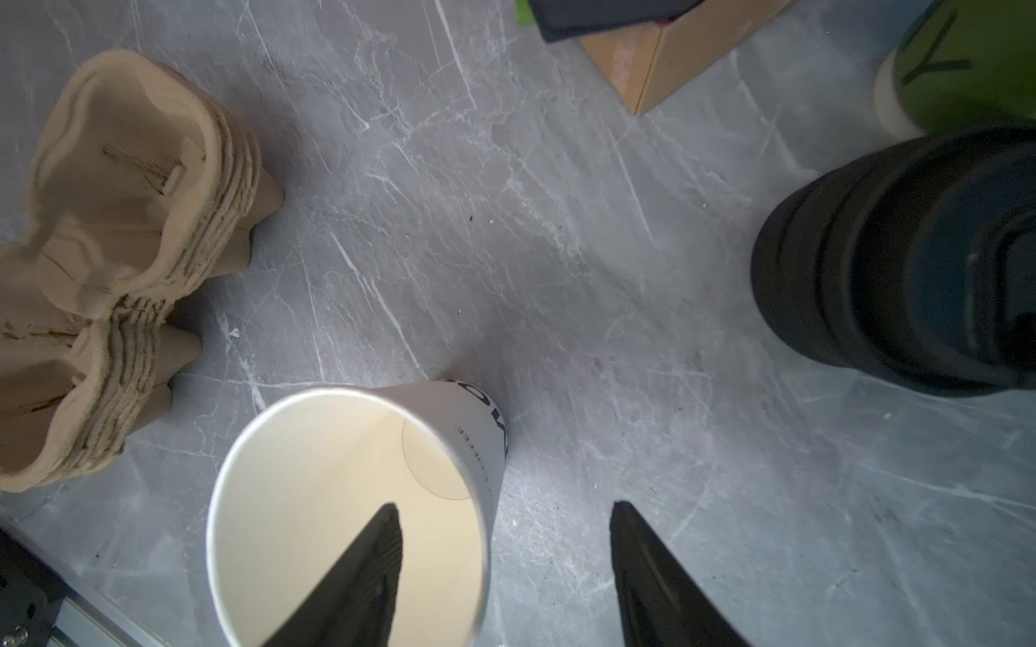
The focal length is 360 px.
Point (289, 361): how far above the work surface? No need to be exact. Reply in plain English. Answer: Its height is 0 inches.
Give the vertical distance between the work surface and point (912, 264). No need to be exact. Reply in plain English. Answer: It's 3 inches up.
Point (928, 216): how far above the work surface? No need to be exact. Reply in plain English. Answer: It's 3 inches up.
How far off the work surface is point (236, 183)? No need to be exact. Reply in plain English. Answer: Its height is 2 inches.
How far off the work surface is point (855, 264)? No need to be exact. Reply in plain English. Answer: It's 2 inches up.
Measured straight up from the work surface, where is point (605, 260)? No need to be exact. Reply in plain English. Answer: It's 0 inches up.
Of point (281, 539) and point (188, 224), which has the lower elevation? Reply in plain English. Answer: It's point (188, 224).
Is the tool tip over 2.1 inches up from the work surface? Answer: Yes
